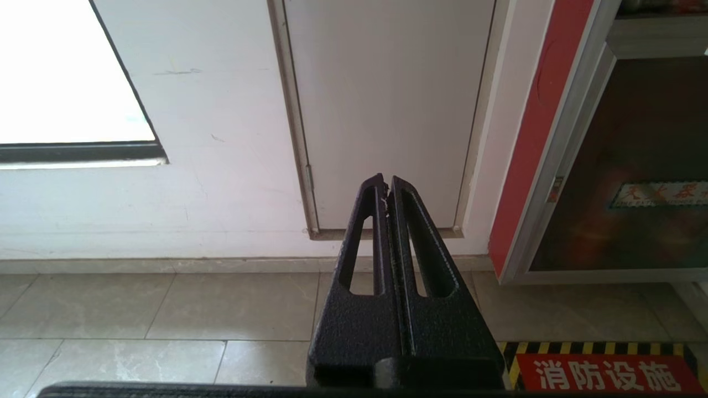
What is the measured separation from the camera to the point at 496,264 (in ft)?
3.989

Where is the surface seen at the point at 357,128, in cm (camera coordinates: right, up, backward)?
(0.6, 21.7, -107.5)

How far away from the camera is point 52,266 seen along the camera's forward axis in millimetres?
1478

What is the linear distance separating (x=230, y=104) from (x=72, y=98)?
1.692 feet

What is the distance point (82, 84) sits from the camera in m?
1.045

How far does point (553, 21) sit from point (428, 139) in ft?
1.396

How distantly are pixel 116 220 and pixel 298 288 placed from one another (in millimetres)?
722

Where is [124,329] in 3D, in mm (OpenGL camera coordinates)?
(-853, -478, -1296)

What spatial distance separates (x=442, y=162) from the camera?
3.757 ft

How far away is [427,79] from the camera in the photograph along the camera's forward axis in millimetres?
973

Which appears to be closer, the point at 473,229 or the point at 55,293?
the point at 473,229

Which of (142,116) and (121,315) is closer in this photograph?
(142,116)

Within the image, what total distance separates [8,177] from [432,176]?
1430 mm

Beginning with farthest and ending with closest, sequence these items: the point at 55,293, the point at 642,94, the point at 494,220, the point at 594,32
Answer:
the point at 55,293
the point at 494,220
the point at 642,94
the point at 594,32

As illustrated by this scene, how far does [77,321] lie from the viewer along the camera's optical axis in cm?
133.2

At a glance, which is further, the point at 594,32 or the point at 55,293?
the point at 55,293

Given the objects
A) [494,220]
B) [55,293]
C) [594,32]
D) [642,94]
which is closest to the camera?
[594,32]

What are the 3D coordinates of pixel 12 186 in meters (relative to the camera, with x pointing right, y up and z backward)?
(-1.179, 0.047, -1.211)

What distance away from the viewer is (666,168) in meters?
0.880

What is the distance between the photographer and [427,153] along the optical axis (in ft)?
3.690

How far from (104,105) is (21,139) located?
35.9cm

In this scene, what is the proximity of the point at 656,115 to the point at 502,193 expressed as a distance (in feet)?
1.454

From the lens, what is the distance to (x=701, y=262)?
1.105 metres
